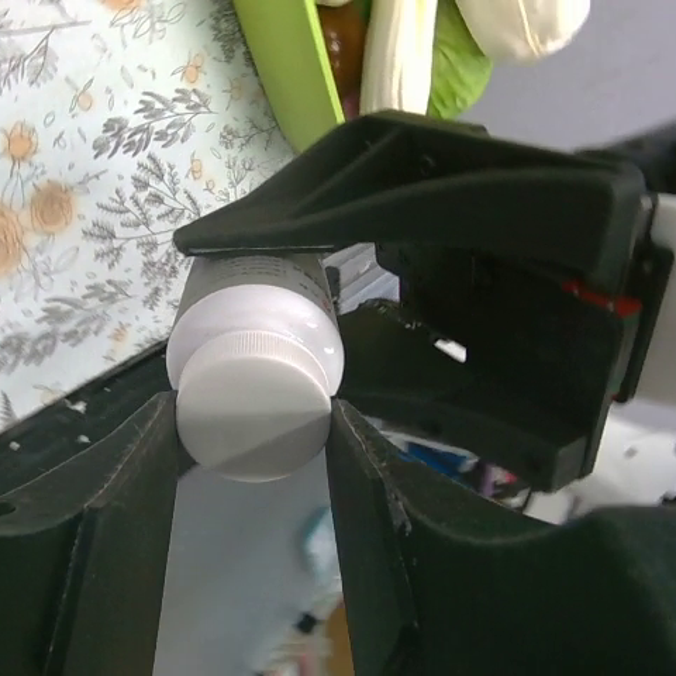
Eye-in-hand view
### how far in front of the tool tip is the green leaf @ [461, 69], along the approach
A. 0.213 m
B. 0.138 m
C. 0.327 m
C.

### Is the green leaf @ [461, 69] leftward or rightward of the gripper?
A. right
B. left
A.

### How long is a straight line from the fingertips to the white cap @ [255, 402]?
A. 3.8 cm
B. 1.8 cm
B.

